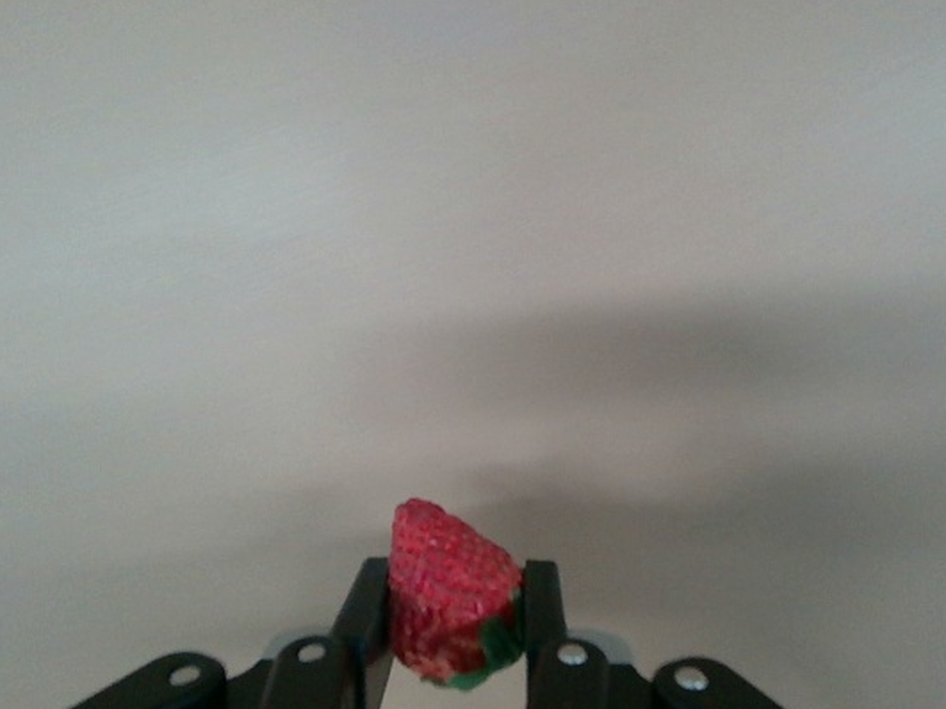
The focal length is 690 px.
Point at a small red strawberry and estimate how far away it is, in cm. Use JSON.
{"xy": [448, 595], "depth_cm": 13.8}
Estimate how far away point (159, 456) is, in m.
0.204
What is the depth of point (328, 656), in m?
0.117
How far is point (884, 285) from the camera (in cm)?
19.9
